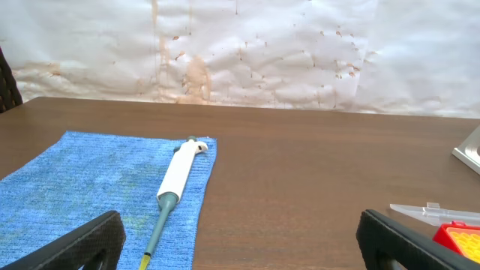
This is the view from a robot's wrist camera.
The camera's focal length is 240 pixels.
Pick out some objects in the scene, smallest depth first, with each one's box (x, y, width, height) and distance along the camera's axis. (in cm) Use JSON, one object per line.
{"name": "red pipette tip box", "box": [433, 221, 47, 42], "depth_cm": 22.6}
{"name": "white pipette", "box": [140, 136, 68, 134], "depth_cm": 31.2}
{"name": "blue cloth", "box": [0, 131, 217, 138], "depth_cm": 35.7}
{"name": "silver metal bracket", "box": [452, 127, 28, 47], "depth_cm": 43.5}

